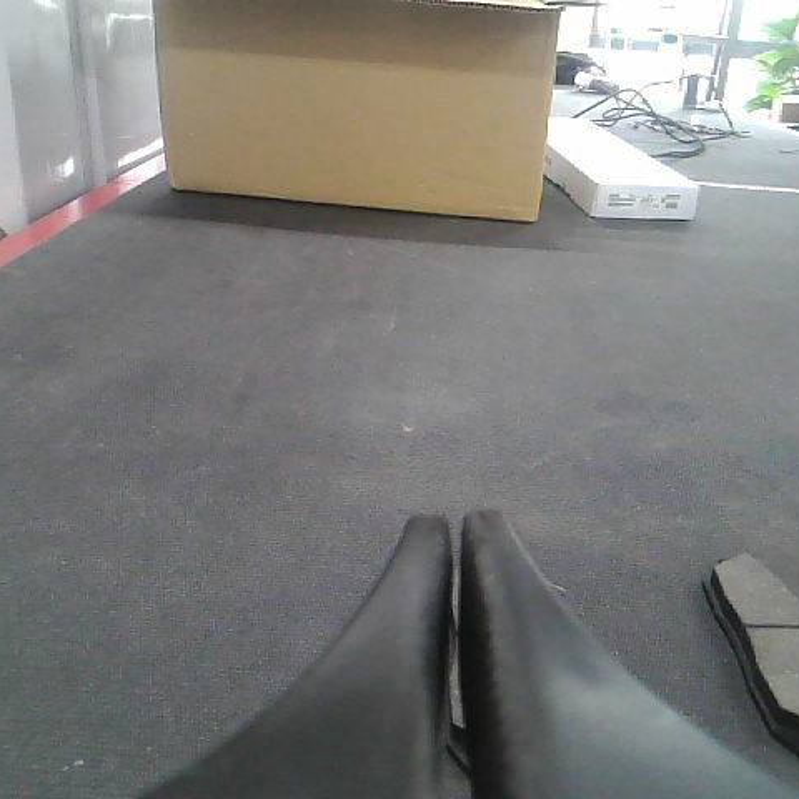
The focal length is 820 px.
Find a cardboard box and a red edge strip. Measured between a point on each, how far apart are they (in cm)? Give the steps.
Cardboard box: pixel (378, 104), depth ~ 95.4 cm
Red edge strip: pixel (49, 225), depth ~ 86.8 cm
Gap in the image plane ~ 37.2 cm
Depth gap = 95.4 - 86.8 = 8.6 cm
Straight-line distance = sqrt(gap in the image plane**2 + depth gap**2) = sqrt(37.2**2 + 8.6**2) = 38.2 cm
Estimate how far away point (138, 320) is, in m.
0.638
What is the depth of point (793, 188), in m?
1.345
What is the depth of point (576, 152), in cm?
122.2
